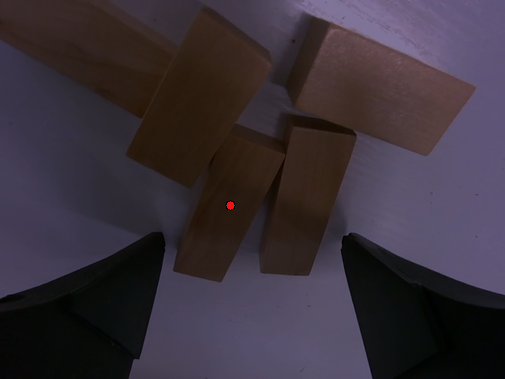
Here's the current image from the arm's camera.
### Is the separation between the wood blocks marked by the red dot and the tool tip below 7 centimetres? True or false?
true

